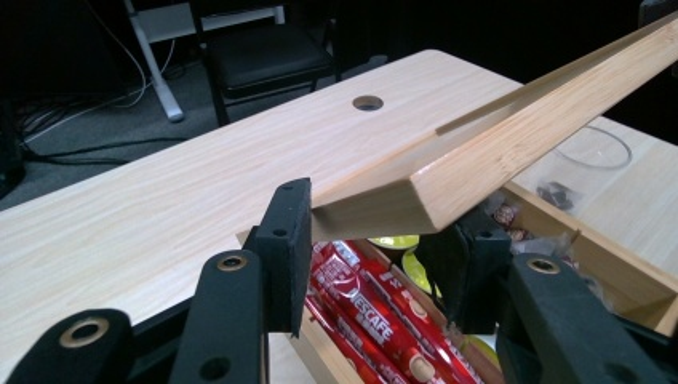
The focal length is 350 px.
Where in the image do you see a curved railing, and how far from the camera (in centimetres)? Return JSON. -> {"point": null, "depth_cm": null}
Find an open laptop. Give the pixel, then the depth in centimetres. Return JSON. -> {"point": null, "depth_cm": null}
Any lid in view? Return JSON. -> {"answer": true}
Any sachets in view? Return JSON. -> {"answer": true}
